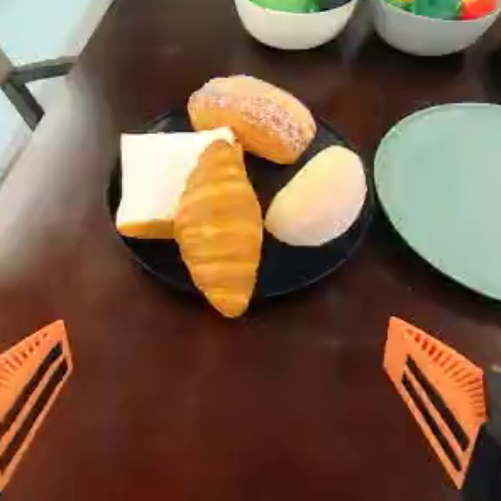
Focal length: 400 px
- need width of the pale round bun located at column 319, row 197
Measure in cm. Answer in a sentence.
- The true width of the pale round bun located at column 319, row 197 is 6.4 cm.
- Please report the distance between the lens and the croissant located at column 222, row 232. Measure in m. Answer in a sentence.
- Looking through the camera, the croissant located at column 222, row 232 is about 0.296 m away.
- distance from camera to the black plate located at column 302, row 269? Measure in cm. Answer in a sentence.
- The depth of the black plate located at column 302, row 269 is 34.7 cm.
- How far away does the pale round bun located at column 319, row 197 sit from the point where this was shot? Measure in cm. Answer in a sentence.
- From the viewpoint of this photo, the pale round bun located at column 319, row 197 is 33.9 cm away.
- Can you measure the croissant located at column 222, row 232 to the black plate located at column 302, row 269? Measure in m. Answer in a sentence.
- The segment joining the croissant located at column 222, row 232 and the black plate located at column 302, row 269 has a length of 0.090 m.
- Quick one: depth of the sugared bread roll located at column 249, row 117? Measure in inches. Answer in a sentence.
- In this image, the depth of the sugared bread roll located at column 249, row 117 is roughly 15.6 in.
